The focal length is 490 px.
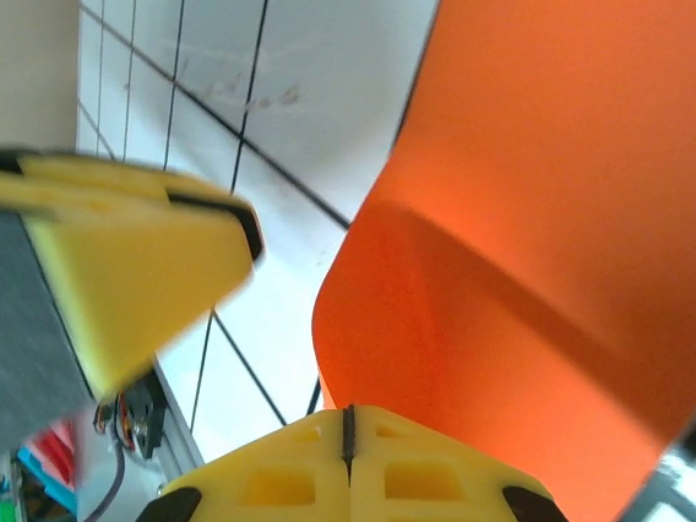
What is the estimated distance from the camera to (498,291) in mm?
122

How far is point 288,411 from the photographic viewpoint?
21.1 centimetres

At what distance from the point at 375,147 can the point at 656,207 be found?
83mm

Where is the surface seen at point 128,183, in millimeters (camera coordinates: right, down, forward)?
(-54, -19, 117)

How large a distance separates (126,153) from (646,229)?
38.6 centimetres

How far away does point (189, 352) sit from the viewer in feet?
1.007

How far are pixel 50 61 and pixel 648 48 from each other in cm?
60.7

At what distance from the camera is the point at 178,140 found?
29.2cm

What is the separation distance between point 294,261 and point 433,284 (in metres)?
0.075

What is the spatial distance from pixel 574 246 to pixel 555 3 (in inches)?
2.09

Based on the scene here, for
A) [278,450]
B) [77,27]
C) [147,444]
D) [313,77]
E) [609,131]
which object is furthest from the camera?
[77,27]

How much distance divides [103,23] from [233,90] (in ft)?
0.936

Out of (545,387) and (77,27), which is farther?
(77,27)

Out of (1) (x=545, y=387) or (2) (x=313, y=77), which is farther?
(2) (x=313, y=77)

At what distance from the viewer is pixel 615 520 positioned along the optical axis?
104mm

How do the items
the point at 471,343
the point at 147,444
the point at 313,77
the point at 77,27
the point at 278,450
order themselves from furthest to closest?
the point at 77,27
the point at 147,444
the point at 313,77
the point at 471,343
the point at 278,450

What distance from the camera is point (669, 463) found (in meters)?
0.094

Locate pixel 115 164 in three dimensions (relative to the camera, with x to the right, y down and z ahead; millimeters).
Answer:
(-66, -27, 135)

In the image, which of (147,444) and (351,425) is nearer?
(351,425)

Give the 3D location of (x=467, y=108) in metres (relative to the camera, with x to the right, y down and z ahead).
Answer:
(0.031, -0.039, 0.125)

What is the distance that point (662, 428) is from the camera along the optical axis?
0.095 m

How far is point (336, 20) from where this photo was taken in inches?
6.46

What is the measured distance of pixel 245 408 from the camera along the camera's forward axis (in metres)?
0.246
